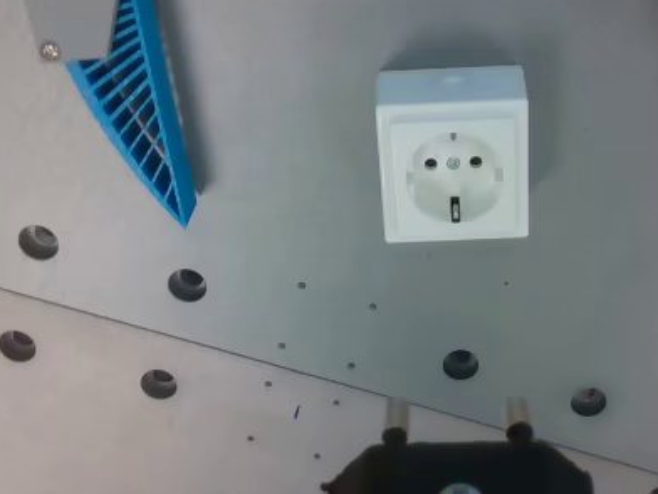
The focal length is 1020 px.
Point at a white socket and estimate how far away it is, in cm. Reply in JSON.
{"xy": [454, 126], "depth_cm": 40.5}
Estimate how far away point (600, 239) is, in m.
0.480
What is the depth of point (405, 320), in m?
0.500
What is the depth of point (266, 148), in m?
0.460
